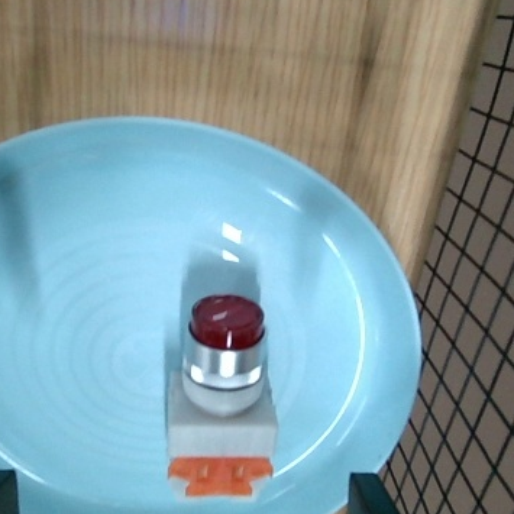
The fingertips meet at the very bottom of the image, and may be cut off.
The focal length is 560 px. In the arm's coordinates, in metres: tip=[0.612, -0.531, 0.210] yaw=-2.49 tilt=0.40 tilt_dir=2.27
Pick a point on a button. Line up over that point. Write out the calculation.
Button: pixel (222, 380)
Spot straight below the gripper: (186, 438)
Offset right in the picture: about 0.013 m
Offset up in the picture: about 0.023 m
Picture right, in the arm's axes = (cos(yaw), sin(yaw)) = (cos(-2.49), sin(-2.49)) = (-0.795, -0.606)
Picture up, in the arm's axes = (-sin(yaw), cos(yaw)) = (0.606, -0.795)
Move = offset right * picture right + offset up * picture up = 0.013 * (-0.795, -0.606) + 0.023 * (0.606, -0.795) = (0.004, -0.026) m
New position = tip + move = (0.612, -0.531) + (0.004, -0.026) = (0.616, -0.557) m
Distance to move = sqrt(0.004^2 + (-0.026)^2) = 0.026 m
Already lined up (within 0.02 m)? 0.026 >= 0.02, so no
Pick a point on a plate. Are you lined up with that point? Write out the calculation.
Plate: pixel (41, 343)
Spot straight below the gripper: (186, 438)
Offset right in the picture: about -0.053 m
Offset up in the picture: about 0.019 m
Picture right, in the arm's axes = (cos(yaw), sin(yaw)) = (cos(-2.49), sin(-2.49)) = (-0.795, -0.606)
Picture up, in the arm's axes = (-sin(yaw), cos(yaw)) = (0.606, -0.795)
Move = offset right * picture right + offset up * picture up = -0.053 * (-0.795, -0.606) + 0.019 * (0.606, -0.795) = (0.054, 0.017) m
New position = tip + move = (0.612, -0.531) + (0.054, 0.017) = (0.666, -0.514) m
Distance to move = sqrt(0.054^2 + 0.017^2) = 0.057 m
Lined up (within 0.02 m)? 0.057 >= 0.02, so no
